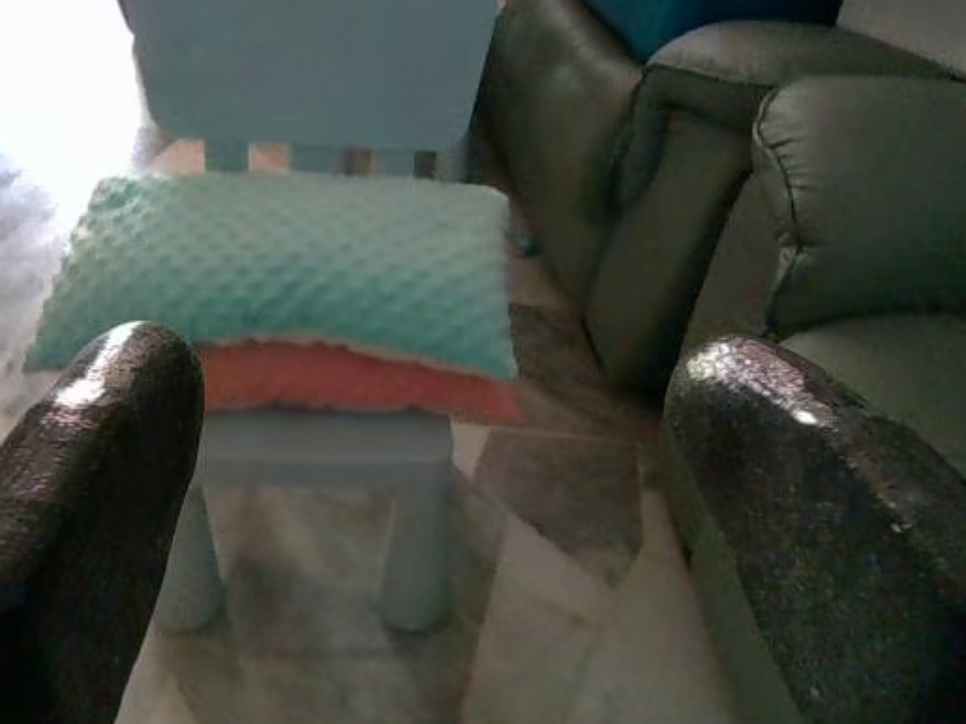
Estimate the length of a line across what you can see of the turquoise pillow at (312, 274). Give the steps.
Real size ≈ 39.8 cm
Opposite edges: (62, 269), (505, 278)
Size in the image = √((505 − 62)² + (278 − 269)²) = 443 px
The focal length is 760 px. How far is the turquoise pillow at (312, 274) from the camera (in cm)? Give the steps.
Distance = focal length × real size / size in the image = 760 × 39.8 / 443 = 68.3 cm
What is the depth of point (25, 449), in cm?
6.9
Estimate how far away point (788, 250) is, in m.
0.68
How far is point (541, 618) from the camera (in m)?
0.92
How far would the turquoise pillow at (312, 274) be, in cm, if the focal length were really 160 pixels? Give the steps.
Distance = focal length × real size / size in the image = 160 × 39.8 / 443 = 14.4 cm
